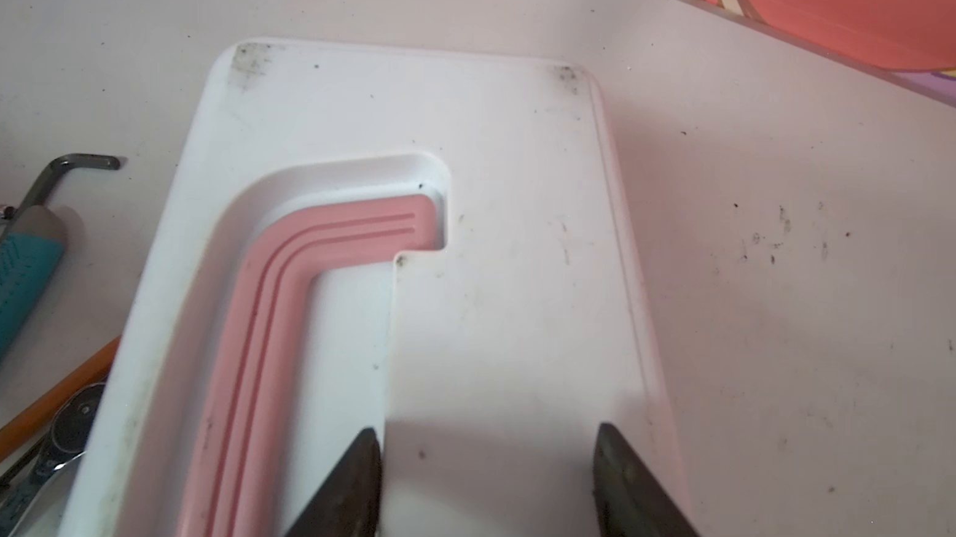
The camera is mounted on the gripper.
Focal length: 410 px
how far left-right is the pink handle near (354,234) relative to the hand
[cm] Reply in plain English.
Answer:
3.5 cm left to line up with the pink handle near (354,234).
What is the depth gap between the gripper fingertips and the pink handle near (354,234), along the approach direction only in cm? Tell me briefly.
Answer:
I'd say 4.5 cm.
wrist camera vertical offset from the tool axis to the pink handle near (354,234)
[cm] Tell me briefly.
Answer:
Approximately 2.8 cm up.
